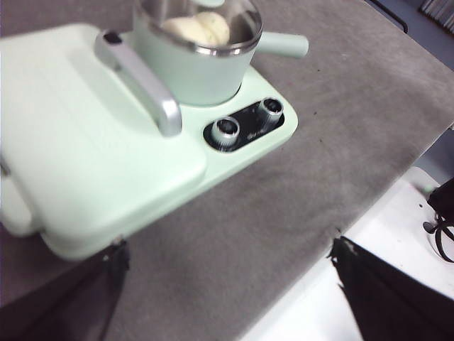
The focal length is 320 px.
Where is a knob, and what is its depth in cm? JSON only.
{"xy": [225, 128], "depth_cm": 38.7}
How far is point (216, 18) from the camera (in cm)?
41.5
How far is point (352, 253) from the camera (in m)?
0.103
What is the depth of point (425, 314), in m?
0.072
